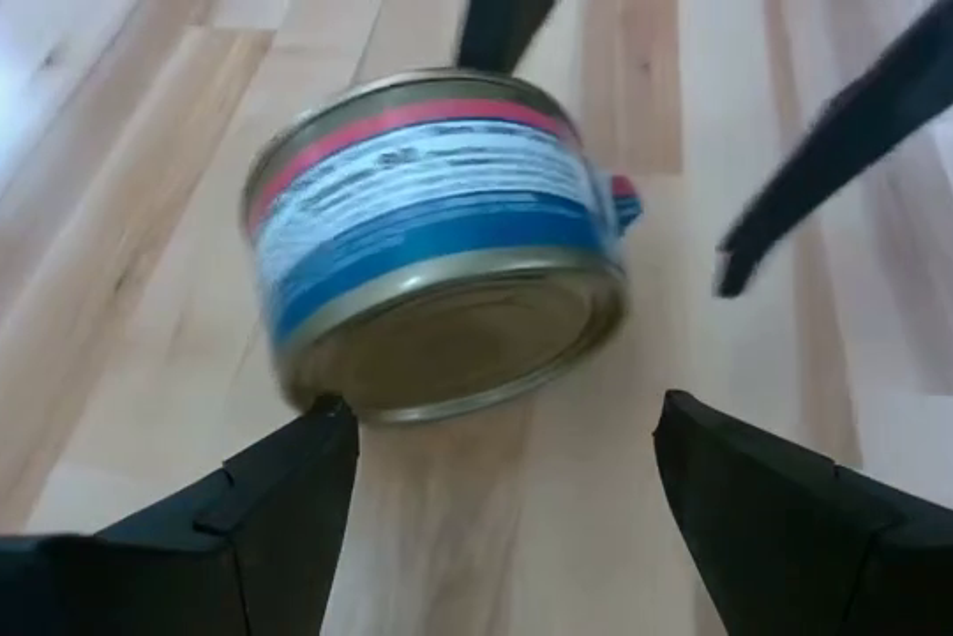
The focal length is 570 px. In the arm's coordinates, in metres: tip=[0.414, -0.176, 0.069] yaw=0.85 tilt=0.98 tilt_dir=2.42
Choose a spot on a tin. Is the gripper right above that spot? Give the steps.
Tin: at (438, 239)
Where the gripper would land: (492, 509)
Gap right in the picture ≈ -0.012 m
Gap up in the picture ≈ 0.019 m
Picture right, in the arm's axes = (cos(yaw), sin(yaw)) = (cos(0.85), sin(0.85)) = (0.660, 0.751)
Picture up, in the arm's axes = (-sin(yaw), cos(yaw)) = (-0.751, 0.660)
Move = gap right · picture right + gap up · picture up = -0.012 · (0.660, 0.751) + 0.019 · (-0.751, 0.660) = (-0.022, 0.004) m
Target = tip + move = (0.414, -0.176) + (-0.022, 0.004) = (0.392, -0.172) m
Length of the move = √((-0.022)² + 0.004²) = 0.022 m
Lined up (within 0.02 m)? 0.022 ≥ 0.02, so no
